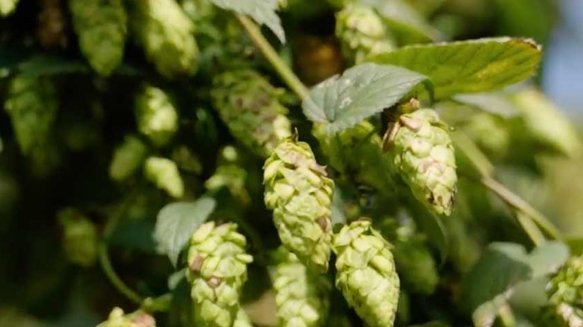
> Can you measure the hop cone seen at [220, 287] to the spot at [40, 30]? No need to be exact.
119 millimeters
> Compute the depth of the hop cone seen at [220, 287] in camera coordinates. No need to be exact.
432 millimeters
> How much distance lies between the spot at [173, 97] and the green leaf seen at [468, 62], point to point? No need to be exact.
101 millimeters
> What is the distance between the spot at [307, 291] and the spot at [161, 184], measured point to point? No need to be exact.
71 millimeters
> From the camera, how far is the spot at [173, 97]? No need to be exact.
498 millimeters
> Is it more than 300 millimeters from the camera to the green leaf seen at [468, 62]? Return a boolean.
True
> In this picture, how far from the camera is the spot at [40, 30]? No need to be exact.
497 millimeters
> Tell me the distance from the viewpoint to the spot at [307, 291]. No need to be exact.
444 millimeters
